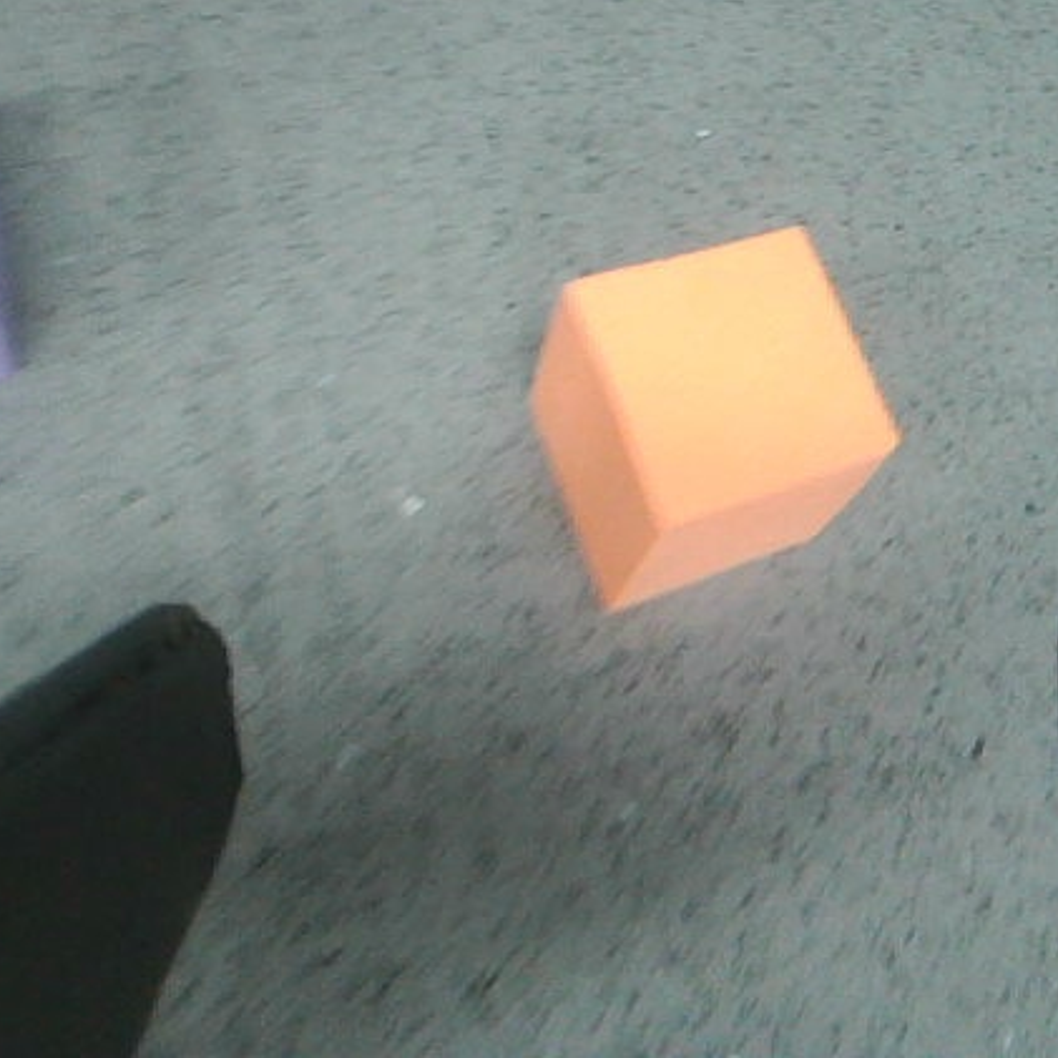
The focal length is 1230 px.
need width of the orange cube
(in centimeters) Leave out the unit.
8.1
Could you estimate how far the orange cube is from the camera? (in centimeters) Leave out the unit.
26.2
